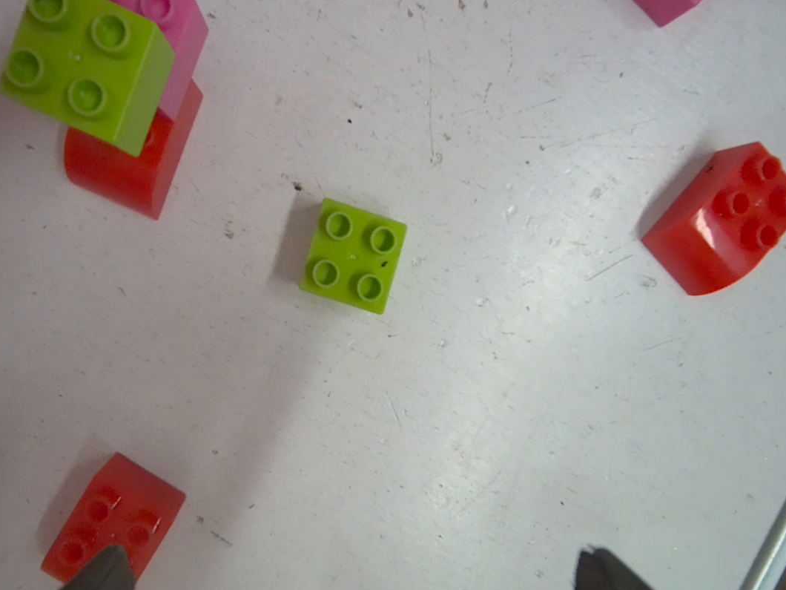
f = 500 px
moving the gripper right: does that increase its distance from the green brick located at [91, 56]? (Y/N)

Y

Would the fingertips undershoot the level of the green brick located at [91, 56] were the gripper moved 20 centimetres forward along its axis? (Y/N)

N

